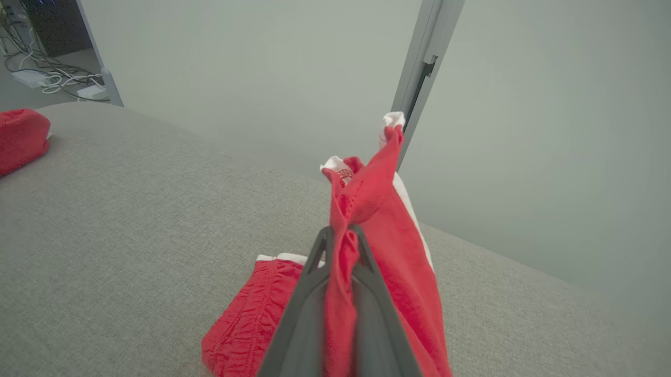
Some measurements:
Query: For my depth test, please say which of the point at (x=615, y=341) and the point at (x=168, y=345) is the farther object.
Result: The point at (x=615, y=341).
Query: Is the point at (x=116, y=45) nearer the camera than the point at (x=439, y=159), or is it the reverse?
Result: The point at (x=439, y=159).
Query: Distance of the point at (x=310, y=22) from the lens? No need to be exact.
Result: 0.50m.
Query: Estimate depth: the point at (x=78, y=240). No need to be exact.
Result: 0.23m.
